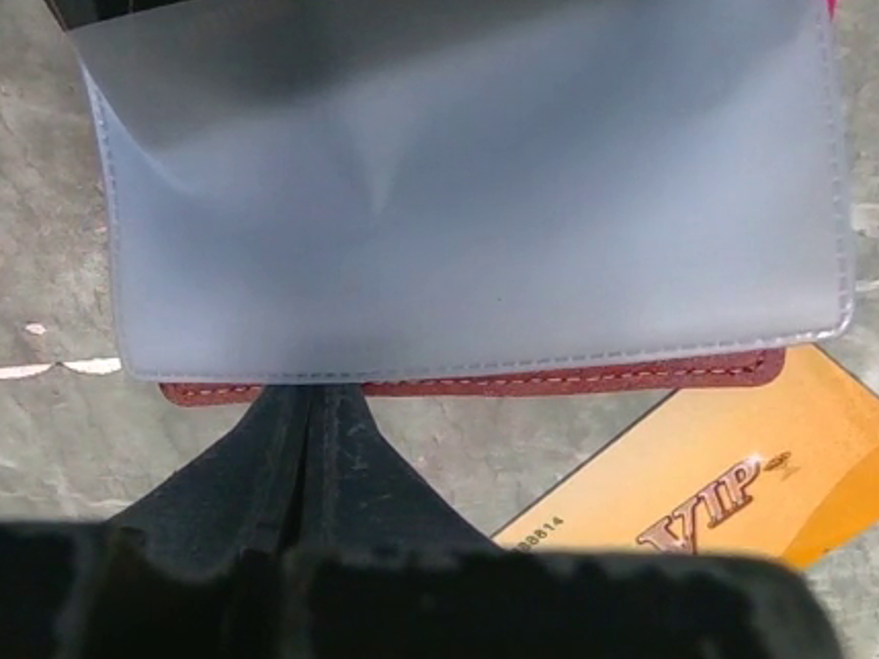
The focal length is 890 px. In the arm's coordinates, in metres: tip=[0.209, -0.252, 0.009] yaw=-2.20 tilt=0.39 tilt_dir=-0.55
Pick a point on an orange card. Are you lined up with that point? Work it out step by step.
Orange card: at (752, 471)
Going straight down, the gripper lands at: (322, 362)
Offset right in the image ≈ 0.080 m
Offset up in the image ≈ -0.023 m
Image right, in the arm's axes = (cos(yaw), sin(yaw)) = (cos(-2.20), sin(-2.20)) = (-0.589, -0.808)
Image up, in the arm's axes = (-sin(yaw), cos(yaw)) = (0.808, -0.589)
Move = offset right × image right + offset up × image up = 0.080 × (-0.589, -0.808) + (-0.023) × (0.808, -0.589) = (-0.066, -0.051) m
New position = tip + move = (0.209, -0.252) + (-0.066, -0.051) = (0.143, -0.303) m
Distance to move = √((-0.066)² + (-0.051)²) = 0.083 m
Lined up (within 0.02 m)? 0.083 ≥ 0.02, so no
